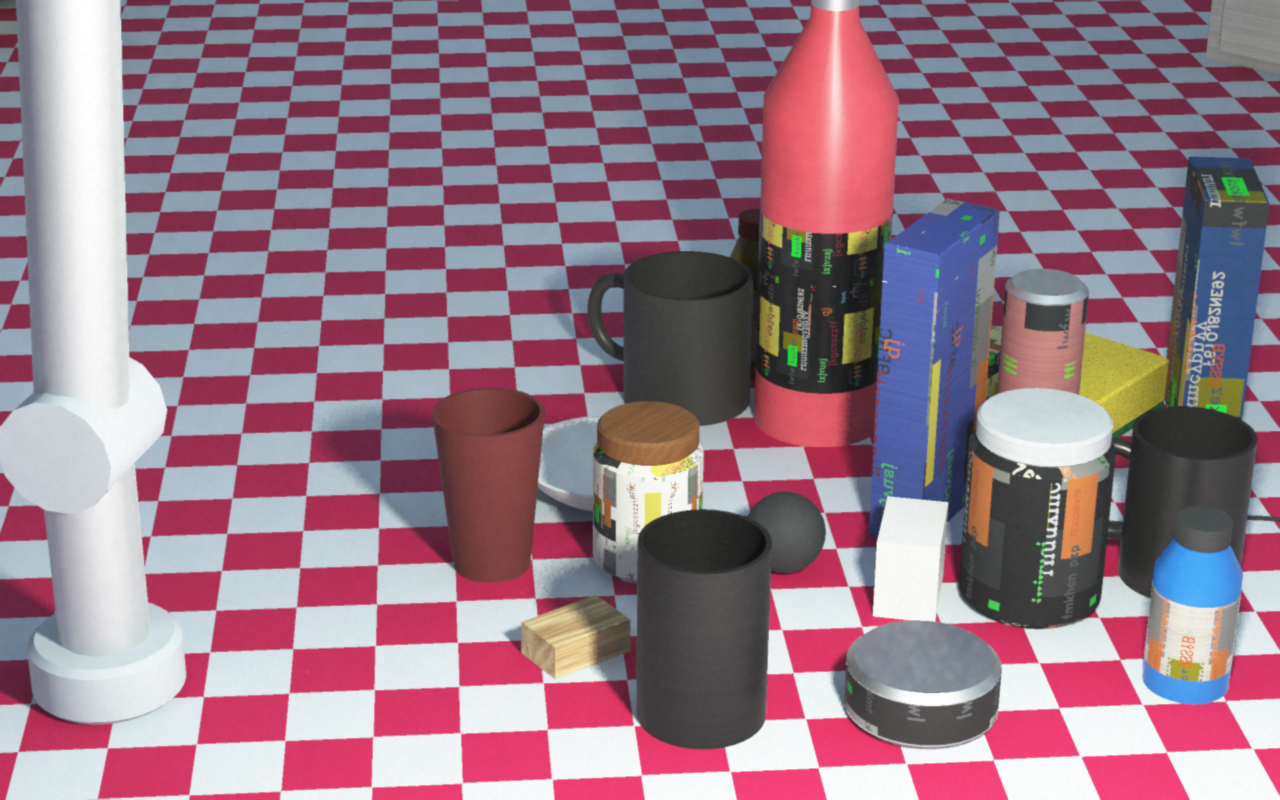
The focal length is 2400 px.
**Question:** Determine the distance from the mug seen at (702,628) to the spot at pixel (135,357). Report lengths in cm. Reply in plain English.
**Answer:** Estimated: 65 centimetres.

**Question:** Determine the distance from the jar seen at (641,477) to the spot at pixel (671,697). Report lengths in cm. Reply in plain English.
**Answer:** Estimated: 17 centimetres.

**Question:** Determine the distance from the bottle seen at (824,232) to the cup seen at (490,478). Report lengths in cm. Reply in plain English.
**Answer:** Estimated: 29 centimetres.

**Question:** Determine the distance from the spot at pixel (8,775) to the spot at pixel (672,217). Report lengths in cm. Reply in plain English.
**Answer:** Estimated: 90 centimetres.

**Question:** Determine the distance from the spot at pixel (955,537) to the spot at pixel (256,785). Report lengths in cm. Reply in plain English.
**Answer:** Estimated: 49 centimetres.

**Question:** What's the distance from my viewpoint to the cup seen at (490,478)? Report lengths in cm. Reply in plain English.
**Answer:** I'd say 142 centimetres.

